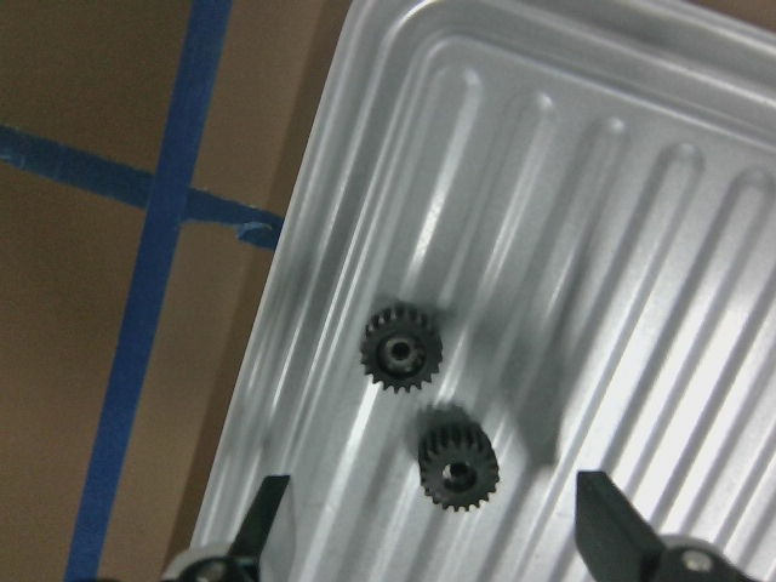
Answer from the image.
Query: For this image, determine the depth of the small black toothed bearing gear seen at (x=403, y=344). Answer in meters.
Result: 0.142
Query: How wide must the gripper open to fit around the small black toothed bearing gear seen at (x=403, y=344) (meters)?
Result: 0.020
Query: Estimate, in the real 3D scene, the distance from the ribbed metal tray seen at (x=542, y=172) to the small black toothed bearing gear seen at (x=403, y=344). Answer in meters.
Result: 0.056
